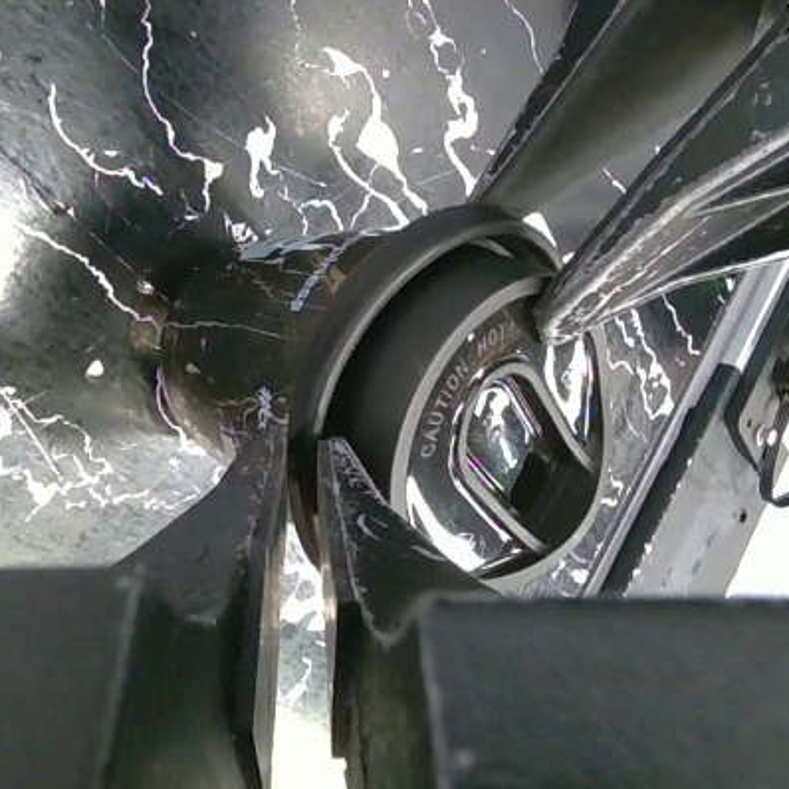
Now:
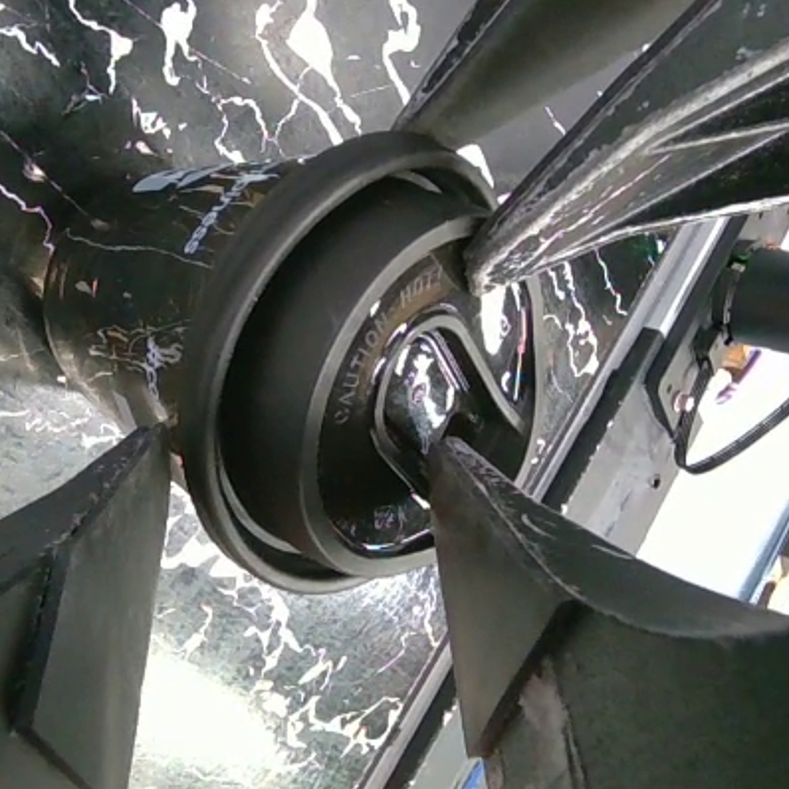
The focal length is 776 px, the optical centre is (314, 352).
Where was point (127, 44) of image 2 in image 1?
[219, 168]
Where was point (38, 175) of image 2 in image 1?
[148, 289]
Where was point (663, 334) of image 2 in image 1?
[739, 369]
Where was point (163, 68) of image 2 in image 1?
[250, 184]
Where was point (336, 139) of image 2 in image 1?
[407, 222]
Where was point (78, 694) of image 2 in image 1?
on the gripper
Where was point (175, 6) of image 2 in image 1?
[258, 130]
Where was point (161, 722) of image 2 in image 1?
[269, 767]
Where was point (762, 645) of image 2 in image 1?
on the gripper
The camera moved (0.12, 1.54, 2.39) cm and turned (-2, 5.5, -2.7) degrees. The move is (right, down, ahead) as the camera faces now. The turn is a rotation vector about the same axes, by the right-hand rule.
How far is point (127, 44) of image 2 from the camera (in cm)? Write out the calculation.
In image 1: (219, 168)
Lens distortion: small
Without the rotation = (219, 168) rotated by (2, -5.5, 2.7) degrees = (151, 130)
Disparity in y = 130 - 44 = 86 px
Pixels from centre = 130 - 352 = -222 px
Depth = (focal length * move down - pixels from centre * move ahead) / disparity = (776 * 1.54 - (-222) * 2.39) / 86 = (1195.04 - (-530.58)) / 86 = 1725.62 / 86 = 20.1 cm
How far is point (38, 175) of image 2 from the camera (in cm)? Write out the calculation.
In image 1: (148, 289)
Lens distortion: small
Without the rotation = (148, 289) rotated by (2, -5.5, 2.7) degrees = (71, 250)
Disparity in y = 250 - 175 = 75 px
Pixels from centre = 250 - 352 = -102 px
Depth = (focal length * move down - pixels from centre * move ahead) / disparity = (776 * 1.54 - (-102) * 2.39) / 75 = (1195.04 - (-243.78)) / 75 = 1438.82 / 75 = 19.2 cm
